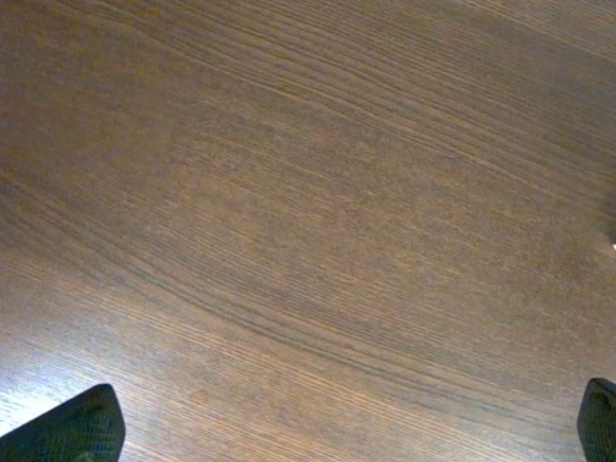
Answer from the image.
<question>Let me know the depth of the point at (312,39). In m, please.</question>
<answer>Roughly 0.336 m from the viewpoint.</answer>
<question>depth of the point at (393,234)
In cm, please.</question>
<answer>Roughly 32.3 cm.</answer>
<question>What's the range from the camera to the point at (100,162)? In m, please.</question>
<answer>Approximately 0.348 m.</answer>
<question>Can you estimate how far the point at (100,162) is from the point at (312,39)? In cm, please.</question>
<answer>Best guess: 17.4 cm.</answer>
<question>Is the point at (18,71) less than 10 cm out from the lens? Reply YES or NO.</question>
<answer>NO</answer>
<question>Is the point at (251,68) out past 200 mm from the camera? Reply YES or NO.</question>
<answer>YES</answer>
